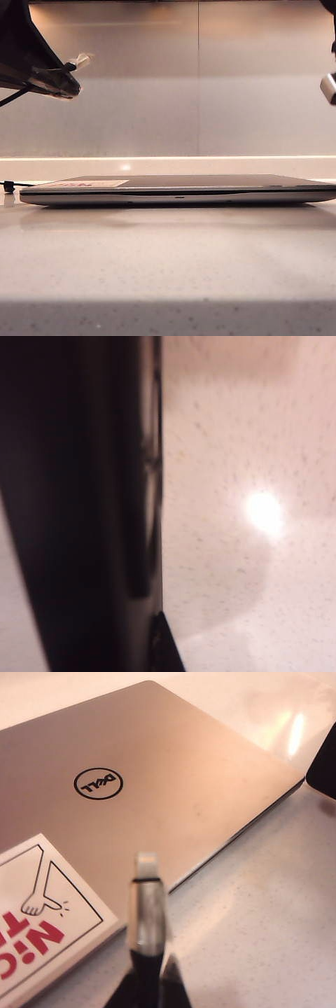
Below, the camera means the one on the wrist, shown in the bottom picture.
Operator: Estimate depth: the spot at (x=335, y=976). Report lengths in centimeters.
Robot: 21.4
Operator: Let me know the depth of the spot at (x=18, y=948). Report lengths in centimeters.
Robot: 18.9
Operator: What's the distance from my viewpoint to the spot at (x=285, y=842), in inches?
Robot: 11.2
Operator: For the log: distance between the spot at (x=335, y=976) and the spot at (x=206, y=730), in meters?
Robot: 0.257
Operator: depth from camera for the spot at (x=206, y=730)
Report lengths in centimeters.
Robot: 34.1
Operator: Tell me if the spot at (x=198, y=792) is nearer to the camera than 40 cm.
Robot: Yes
